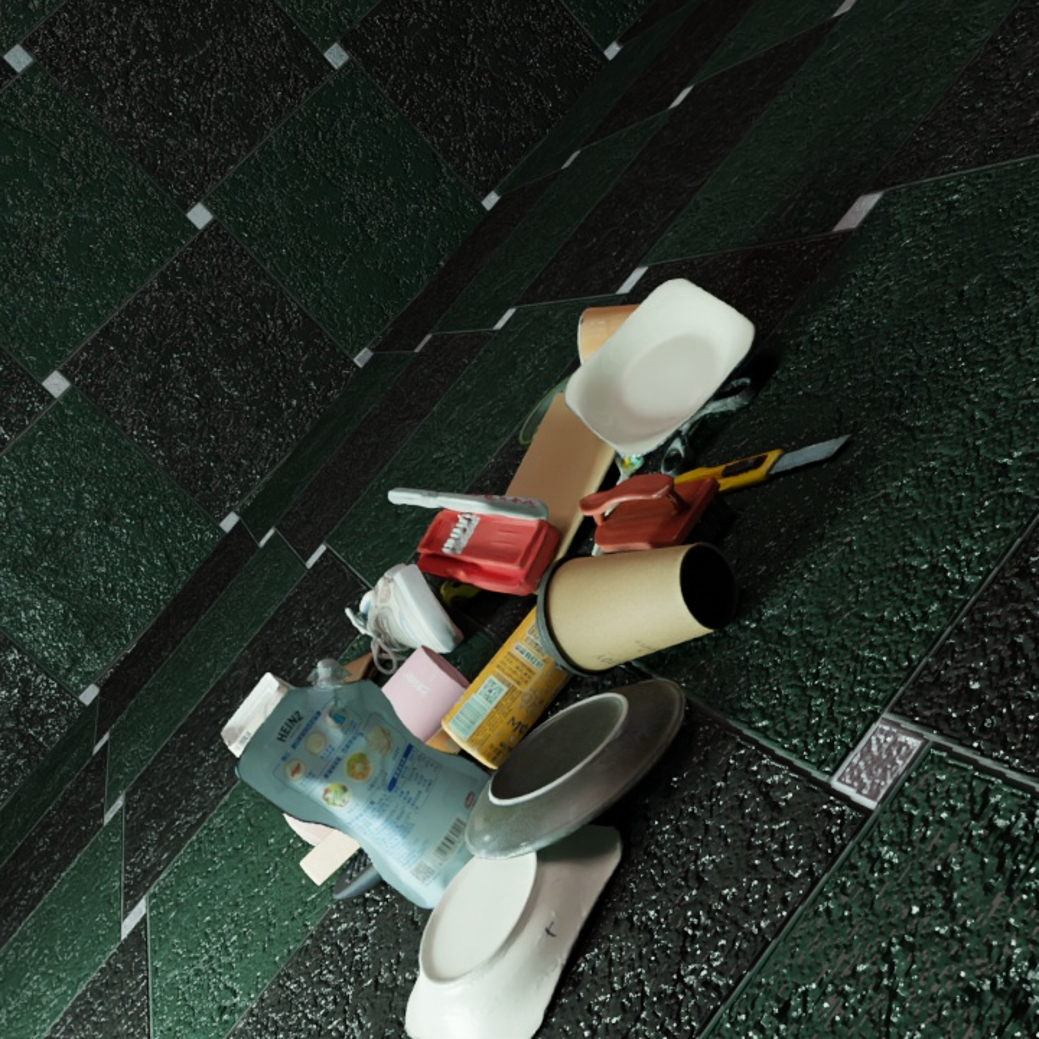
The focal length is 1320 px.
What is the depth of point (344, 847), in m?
1.093
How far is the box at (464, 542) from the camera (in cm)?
127.6
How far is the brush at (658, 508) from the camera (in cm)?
105.3
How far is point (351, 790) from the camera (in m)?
0.927
